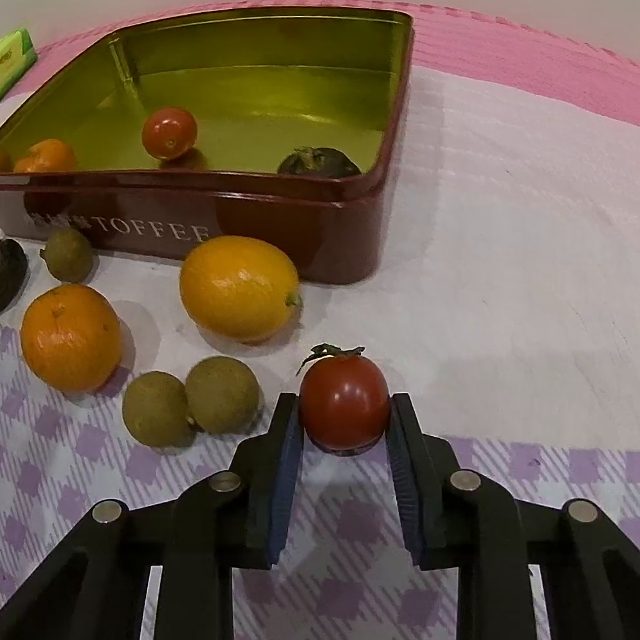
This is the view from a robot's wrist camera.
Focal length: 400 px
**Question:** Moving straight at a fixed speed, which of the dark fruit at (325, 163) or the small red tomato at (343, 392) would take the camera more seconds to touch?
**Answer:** The dark fruit

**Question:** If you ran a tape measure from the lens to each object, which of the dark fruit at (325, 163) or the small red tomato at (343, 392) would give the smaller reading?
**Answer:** The small red tomato

